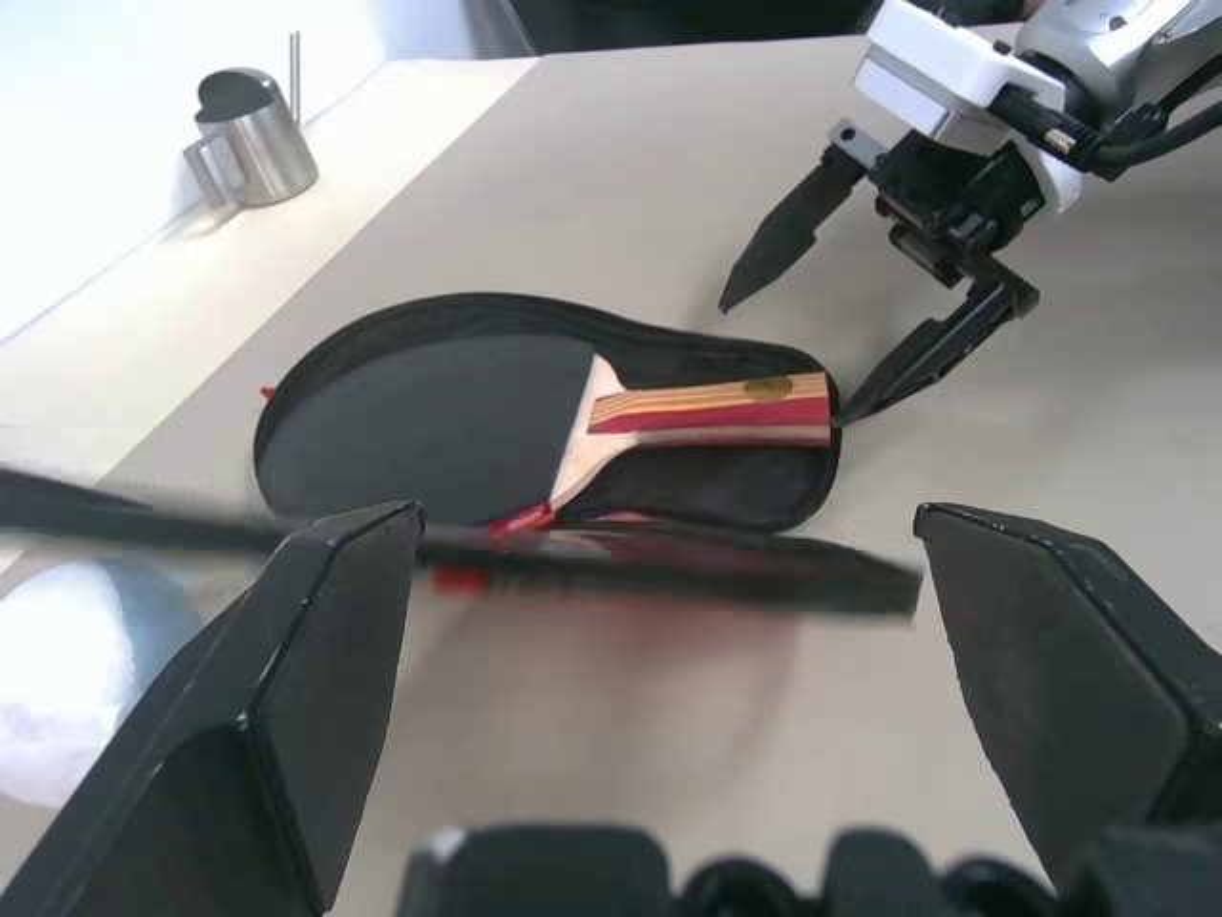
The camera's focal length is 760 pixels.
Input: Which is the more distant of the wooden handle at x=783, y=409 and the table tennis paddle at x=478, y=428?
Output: Farther: the table tennis paddle
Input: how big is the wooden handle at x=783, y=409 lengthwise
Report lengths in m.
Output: Roughly 0.101 metres at its longest.
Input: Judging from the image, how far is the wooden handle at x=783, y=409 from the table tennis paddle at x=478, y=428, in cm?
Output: ~13.8 centimetres
